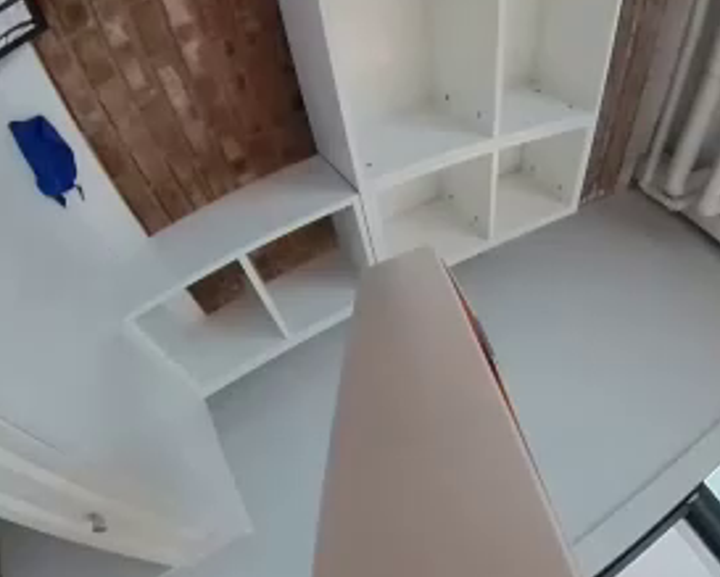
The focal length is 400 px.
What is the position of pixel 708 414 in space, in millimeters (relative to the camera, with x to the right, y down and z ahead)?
(1022, 313, 851)

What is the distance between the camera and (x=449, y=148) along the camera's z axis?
838mm

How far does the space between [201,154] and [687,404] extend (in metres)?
1.44

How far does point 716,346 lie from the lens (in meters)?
1.00

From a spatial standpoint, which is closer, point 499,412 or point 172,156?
point 499,412

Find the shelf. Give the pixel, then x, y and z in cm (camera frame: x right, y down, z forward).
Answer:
(454, 67), at (18.0, -49.5, 87.1)

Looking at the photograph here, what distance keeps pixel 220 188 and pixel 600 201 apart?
149.0cm

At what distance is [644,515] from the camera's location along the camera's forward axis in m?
0.71

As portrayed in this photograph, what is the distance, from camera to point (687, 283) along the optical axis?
47.75 inches

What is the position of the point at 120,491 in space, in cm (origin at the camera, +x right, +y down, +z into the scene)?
(-33.4, 23.9, 47.3)

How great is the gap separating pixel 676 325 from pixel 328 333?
119.7cm

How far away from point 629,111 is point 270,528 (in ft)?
6.22

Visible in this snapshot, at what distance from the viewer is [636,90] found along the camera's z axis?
4.253ft

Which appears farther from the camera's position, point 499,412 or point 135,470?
point 135,470

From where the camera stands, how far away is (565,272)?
4.407 feet

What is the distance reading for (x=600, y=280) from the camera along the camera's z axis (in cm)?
129.0

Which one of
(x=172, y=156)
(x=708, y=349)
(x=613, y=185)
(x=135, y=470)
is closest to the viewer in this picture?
(x=135, y=470)

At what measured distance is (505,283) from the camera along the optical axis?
135.8 cm
